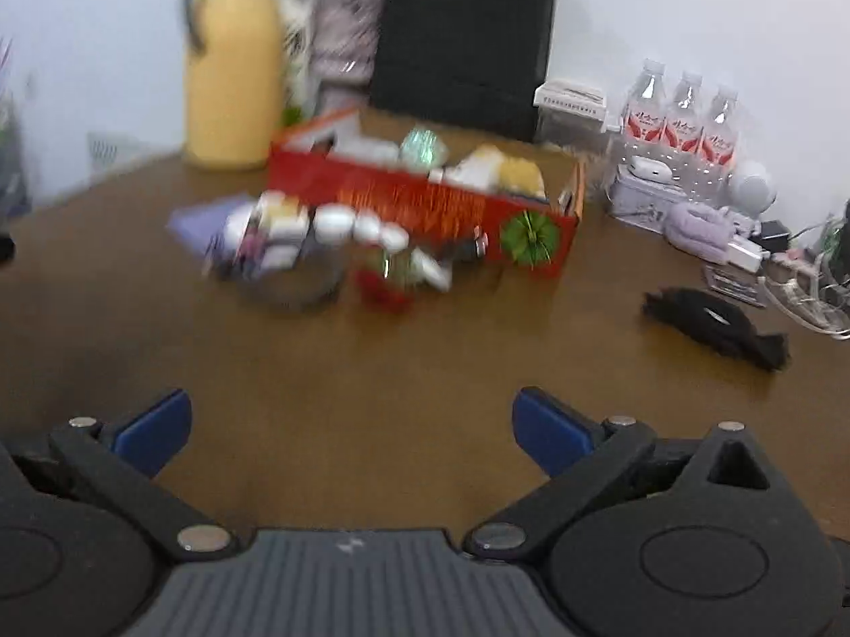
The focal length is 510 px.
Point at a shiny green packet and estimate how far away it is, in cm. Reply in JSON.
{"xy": [420, 143], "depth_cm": 62.8}
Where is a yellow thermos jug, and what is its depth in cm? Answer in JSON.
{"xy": [234, 81], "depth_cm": 58.5}
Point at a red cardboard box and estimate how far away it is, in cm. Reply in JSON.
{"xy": [422, 202], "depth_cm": 47.5}
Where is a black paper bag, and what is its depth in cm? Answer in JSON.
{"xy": [462, 40], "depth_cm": 64.3}
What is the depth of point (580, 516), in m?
0.061
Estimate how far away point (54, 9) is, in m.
1.181
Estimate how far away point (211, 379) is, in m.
0.314
